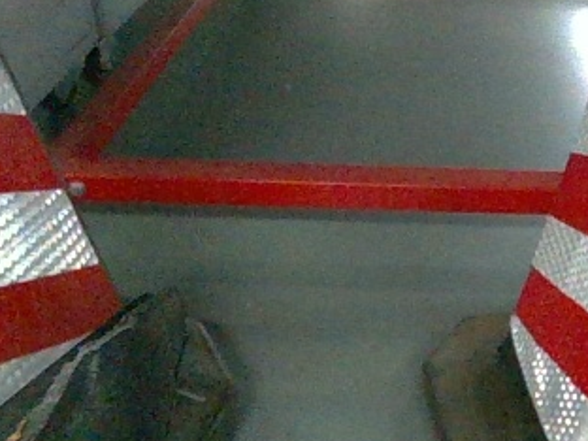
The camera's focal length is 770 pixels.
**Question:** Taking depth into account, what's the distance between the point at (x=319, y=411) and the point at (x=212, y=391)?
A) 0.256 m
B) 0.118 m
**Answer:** B) 0.118 m

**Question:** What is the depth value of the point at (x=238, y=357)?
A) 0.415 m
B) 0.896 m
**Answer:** B) 0.896 m

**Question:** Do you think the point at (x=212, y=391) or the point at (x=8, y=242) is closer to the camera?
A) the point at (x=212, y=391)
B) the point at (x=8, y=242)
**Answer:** B) the point at (x=8, y=242)

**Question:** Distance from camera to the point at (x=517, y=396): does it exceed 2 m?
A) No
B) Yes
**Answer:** A) No

